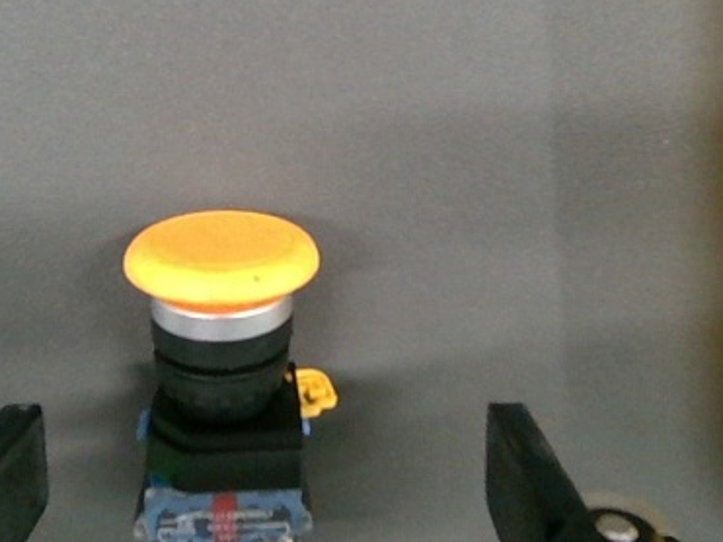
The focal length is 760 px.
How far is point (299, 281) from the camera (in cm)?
15.2
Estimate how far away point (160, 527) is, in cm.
15.2
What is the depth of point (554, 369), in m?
0.19
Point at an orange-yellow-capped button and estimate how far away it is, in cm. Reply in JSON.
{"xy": [209, 260], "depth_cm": 15.0}
